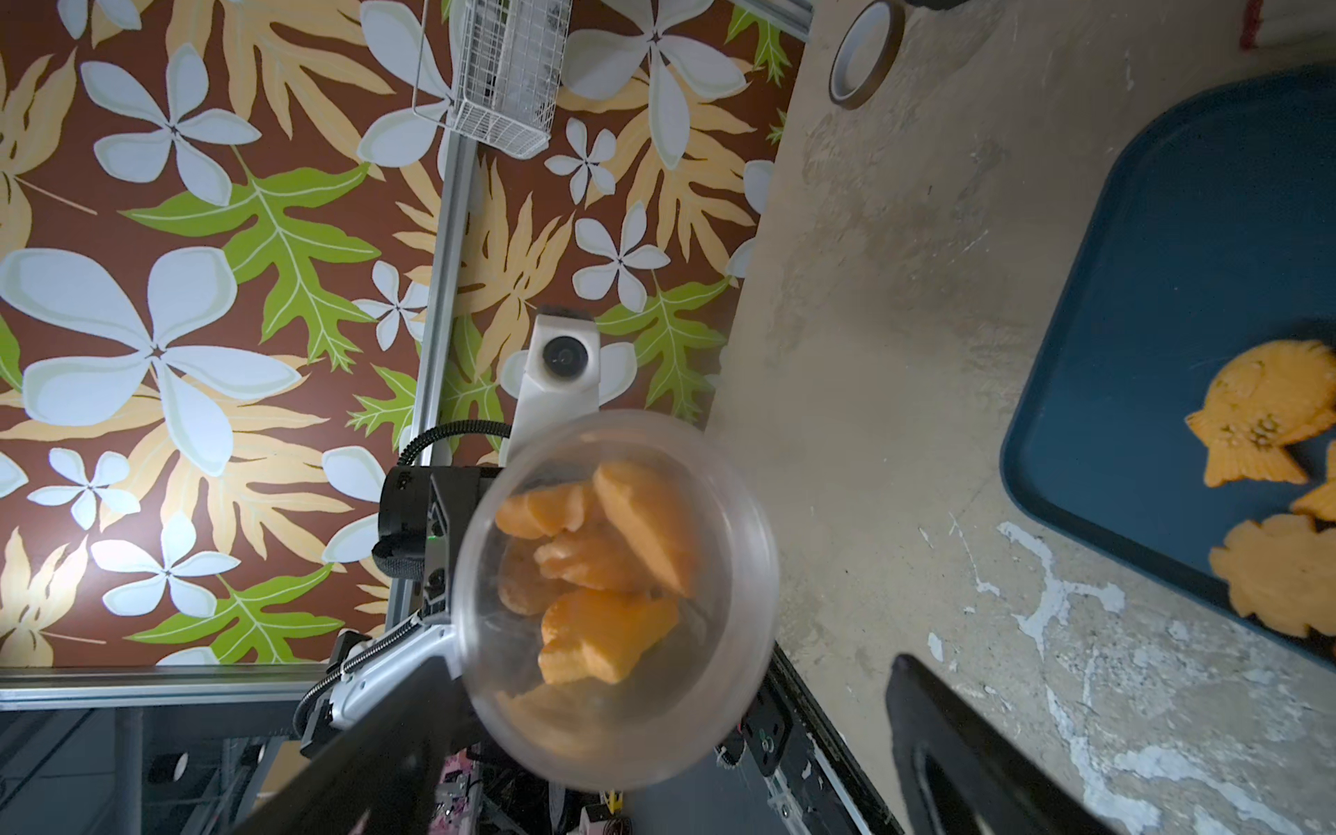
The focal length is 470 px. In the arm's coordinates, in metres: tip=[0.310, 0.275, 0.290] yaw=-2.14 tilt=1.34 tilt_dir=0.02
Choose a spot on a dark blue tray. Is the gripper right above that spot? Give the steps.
Dark blue tray: at (1204, 271)
Spot straight below the gripper: (1298, 687)
Error right in the image ≈ 0.041 m (measured parallel to the ground, though from here the point appears left of the landing spot)
Error up in the image ≈ 0.171 m
Image right, in the arm's axes = (cos(yaw), sin(yaw)) = (cos(-2.14), sin(-2.14)) = (-0.539, -0.842)
Image up, in the arm's axes = (-sin(yaw), cos(yaw)) = (0.842, -0.539)
Move = error right · image right + error up · image up = 0.041 · (-0.539, -0.842) + 0.171 · (0.842, -0.539) = (0.122, -0.127) m
New position = tip + move = (0.310, 0.275) + (0.122, -0.127) = (0.432, 0.148) m
Distance to move = √(0.122² + (-0.127)²) = 0.176 m
Lined up (within 0.02 m)? 0.176 ≥ 0.02, so no
